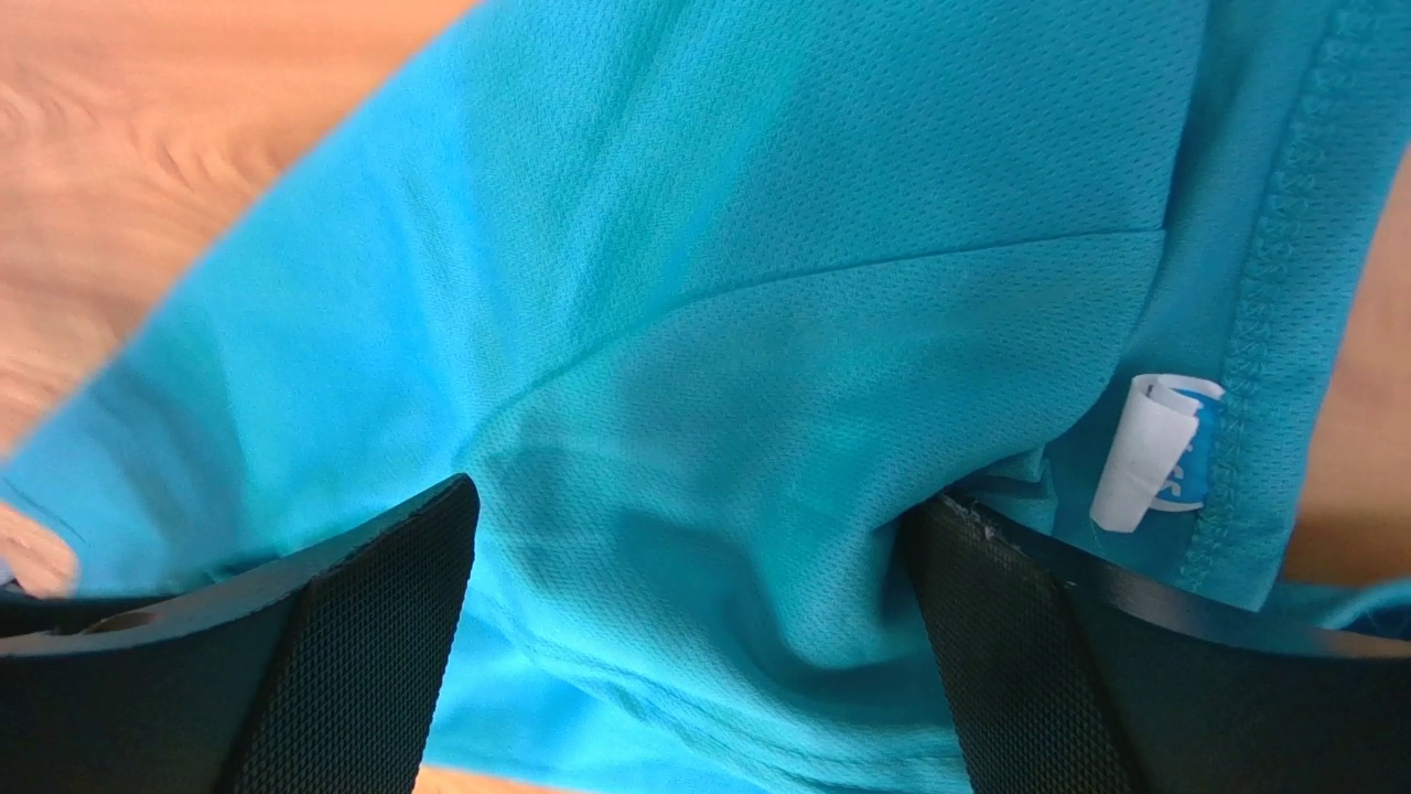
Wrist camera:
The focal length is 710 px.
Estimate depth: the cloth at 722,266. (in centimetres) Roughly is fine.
14cm or so.
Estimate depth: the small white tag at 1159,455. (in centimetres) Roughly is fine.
12cm or so.
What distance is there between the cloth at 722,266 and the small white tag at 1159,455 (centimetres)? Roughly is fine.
That's roughly 8cm.
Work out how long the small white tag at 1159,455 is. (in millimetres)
It's about 25mm long.
